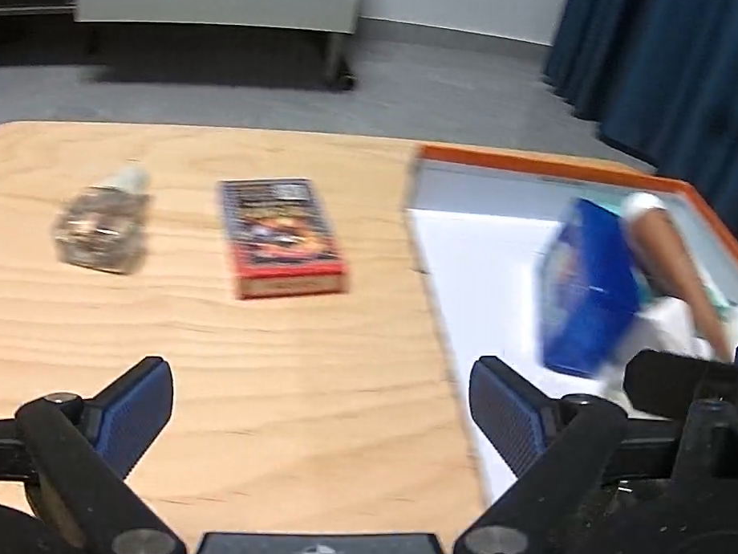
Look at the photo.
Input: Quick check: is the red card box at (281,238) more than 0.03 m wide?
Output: yep
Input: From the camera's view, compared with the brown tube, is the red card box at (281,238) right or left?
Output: left
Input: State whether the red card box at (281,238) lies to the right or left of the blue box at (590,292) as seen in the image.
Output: left
